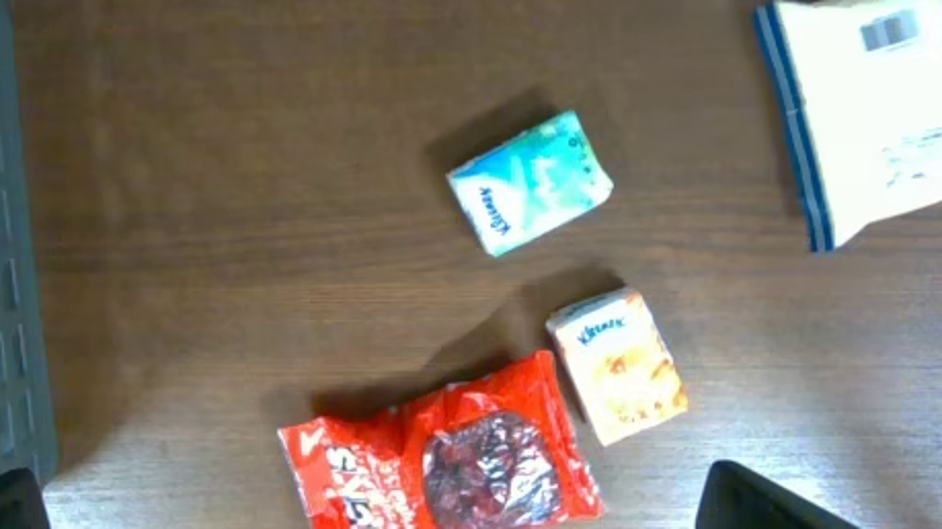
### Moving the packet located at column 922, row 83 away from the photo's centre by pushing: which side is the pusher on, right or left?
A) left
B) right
A

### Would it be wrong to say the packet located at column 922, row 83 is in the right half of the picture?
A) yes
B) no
B

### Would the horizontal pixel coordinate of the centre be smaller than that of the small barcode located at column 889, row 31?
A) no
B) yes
B

